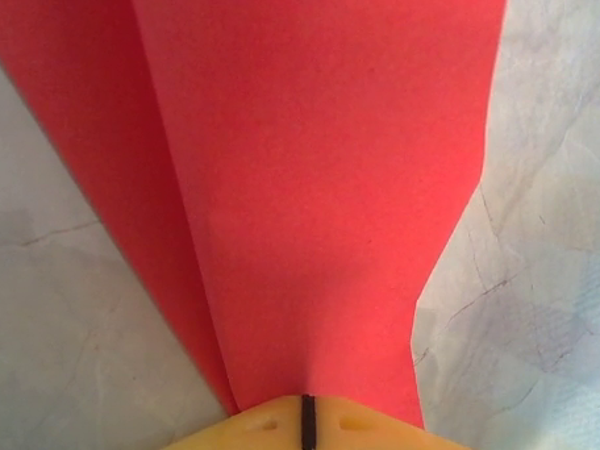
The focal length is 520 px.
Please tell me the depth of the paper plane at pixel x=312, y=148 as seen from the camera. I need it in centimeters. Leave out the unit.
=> 8.1
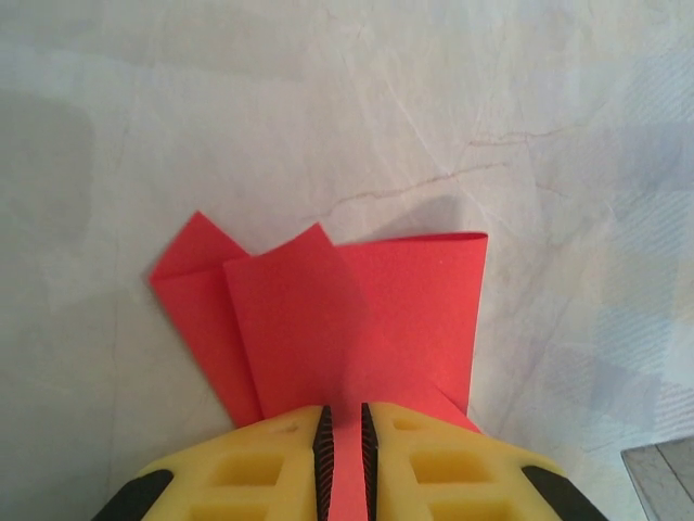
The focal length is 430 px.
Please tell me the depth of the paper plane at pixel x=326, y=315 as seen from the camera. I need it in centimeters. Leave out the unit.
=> 8.8
